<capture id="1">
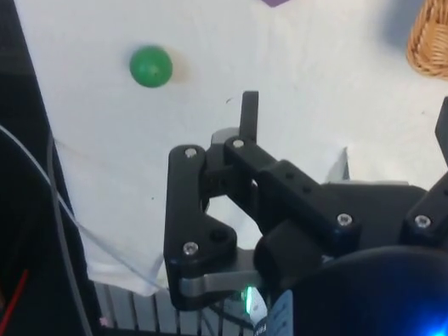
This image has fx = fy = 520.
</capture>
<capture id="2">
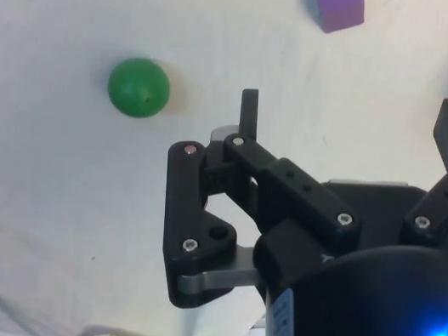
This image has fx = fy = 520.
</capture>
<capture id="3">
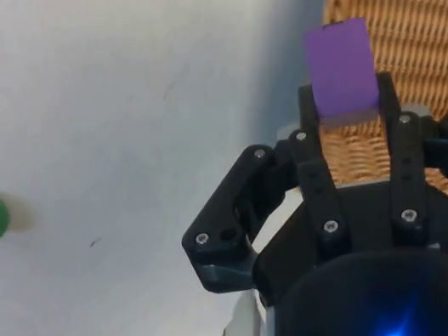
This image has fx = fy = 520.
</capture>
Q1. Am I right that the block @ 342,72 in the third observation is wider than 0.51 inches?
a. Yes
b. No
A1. a. Yes

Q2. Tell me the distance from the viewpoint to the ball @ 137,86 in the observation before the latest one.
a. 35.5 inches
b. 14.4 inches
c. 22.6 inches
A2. b. 14.4 inches

